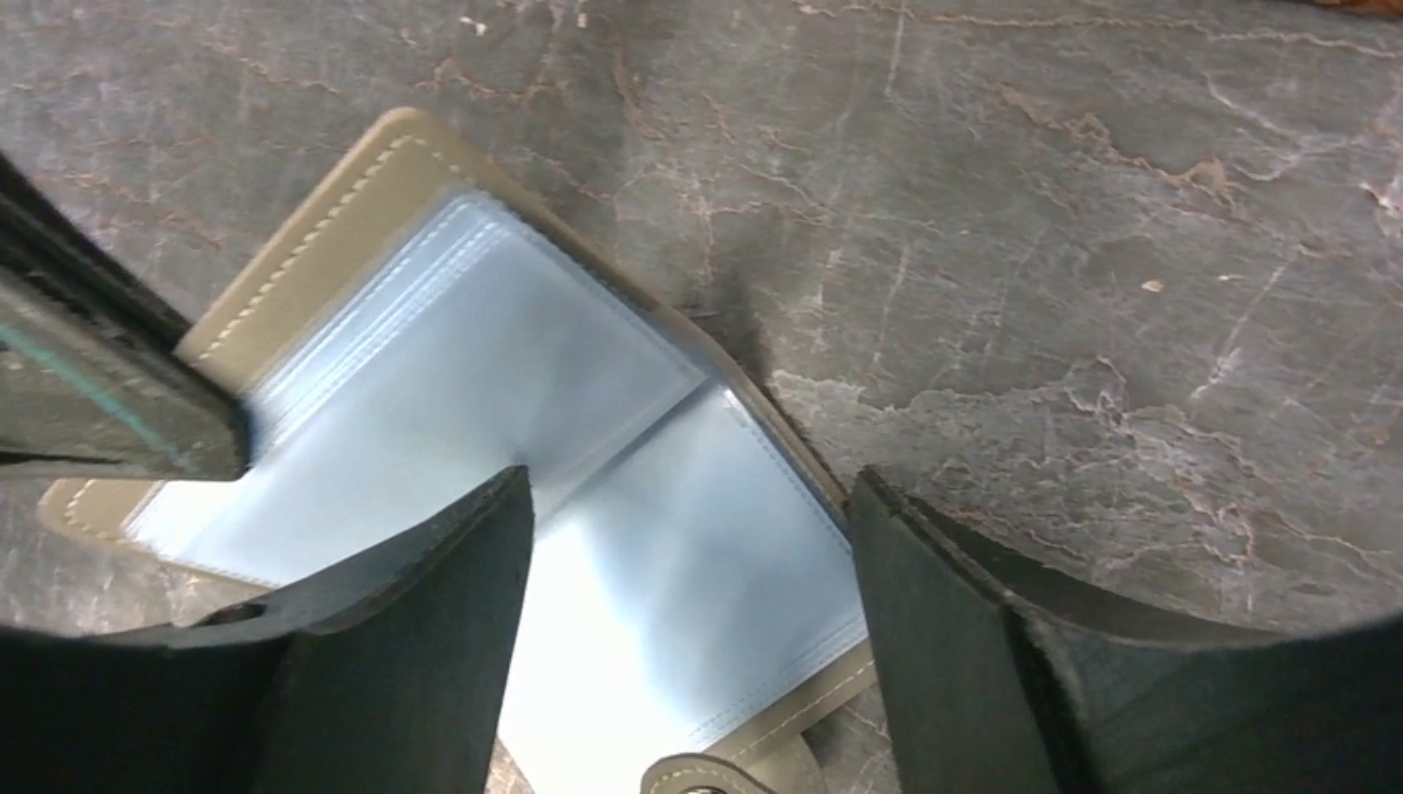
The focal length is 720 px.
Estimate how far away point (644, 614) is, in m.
0.157
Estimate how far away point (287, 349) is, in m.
0.116
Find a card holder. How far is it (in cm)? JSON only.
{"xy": [440, 351], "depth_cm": 12.0}
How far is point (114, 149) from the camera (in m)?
0.244
